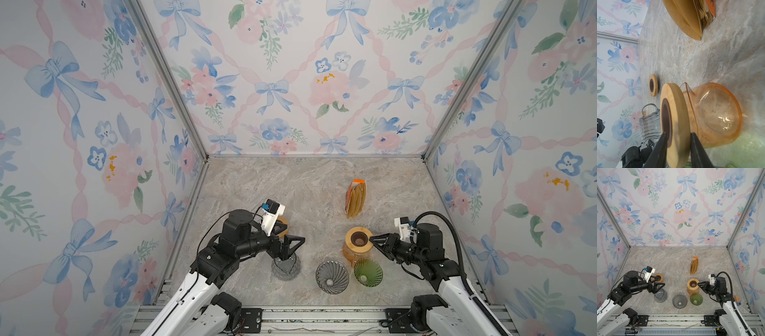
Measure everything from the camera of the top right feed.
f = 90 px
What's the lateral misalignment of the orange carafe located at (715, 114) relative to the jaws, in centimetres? Right 7.6 cm
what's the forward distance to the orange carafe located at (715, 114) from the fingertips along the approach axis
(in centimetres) Approx. 8.0 cm
